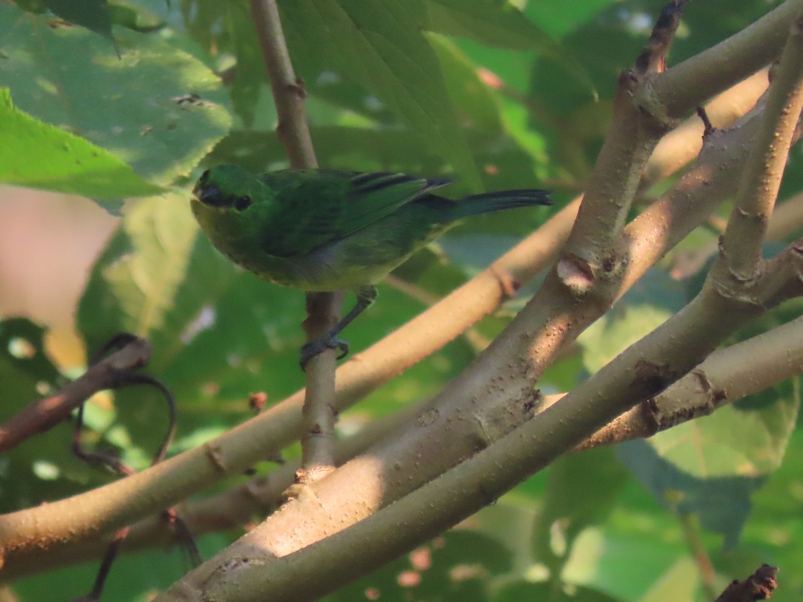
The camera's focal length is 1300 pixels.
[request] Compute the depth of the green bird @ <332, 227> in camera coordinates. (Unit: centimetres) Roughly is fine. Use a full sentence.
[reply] The z-distance from the camera to the green bird @ <332, 227> is 48 cm.
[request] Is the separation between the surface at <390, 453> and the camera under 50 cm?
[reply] Yep.
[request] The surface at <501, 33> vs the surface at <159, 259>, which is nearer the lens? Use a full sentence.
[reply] In the comparison between the surface at <501, 33> and the surface at <159, 259>, the closer to the camera is the surface at <501, 33>.
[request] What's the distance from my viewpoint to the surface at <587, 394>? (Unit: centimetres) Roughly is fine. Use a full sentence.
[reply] Along the camera's viewing axis, the surface at <587, 394> is 27 cm out.
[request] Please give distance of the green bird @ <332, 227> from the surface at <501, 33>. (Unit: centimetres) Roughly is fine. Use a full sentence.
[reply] The vector from the green bird @ <332, 227> to the surface at <501, 33> has a length of 14 cm.
